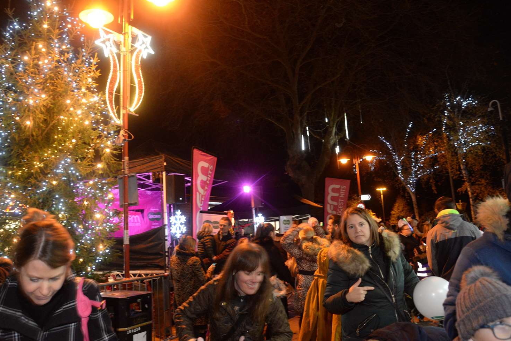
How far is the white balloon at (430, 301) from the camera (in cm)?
290.8
